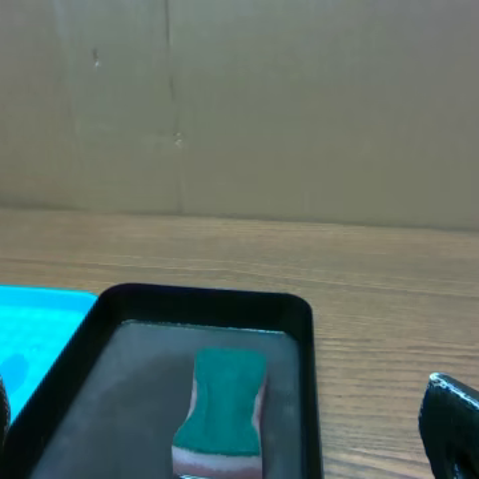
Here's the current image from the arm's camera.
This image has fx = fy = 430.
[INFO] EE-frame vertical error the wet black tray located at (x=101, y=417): down: 18 cm
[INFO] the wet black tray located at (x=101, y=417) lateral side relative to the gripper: left
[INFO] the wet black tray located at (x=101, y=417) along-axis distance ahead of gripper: 16 cm
